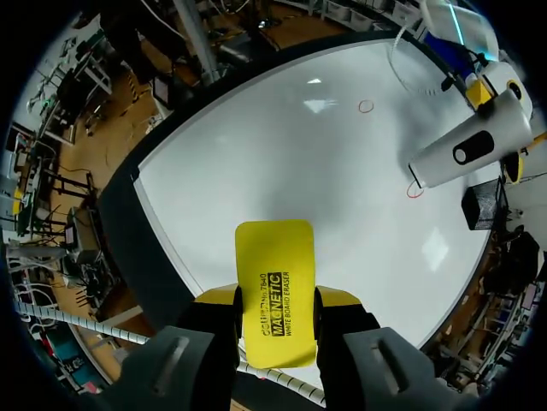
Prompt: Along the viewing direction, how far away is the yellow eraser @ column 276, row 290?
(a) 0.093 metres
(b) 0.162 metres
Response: a

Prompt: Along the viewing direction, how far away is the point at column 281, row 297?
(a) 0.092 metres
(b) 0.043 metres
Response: a

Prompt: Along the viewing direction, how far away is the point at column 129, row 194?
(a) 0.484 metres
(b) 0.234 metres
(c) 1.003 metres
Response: b

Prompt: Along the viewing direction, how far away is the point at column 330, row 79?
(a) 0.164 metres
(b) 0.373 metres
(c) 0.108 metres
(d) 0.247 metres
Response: d

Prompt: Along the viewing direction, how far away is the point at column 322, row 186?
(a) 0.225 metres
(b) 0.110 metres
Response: a

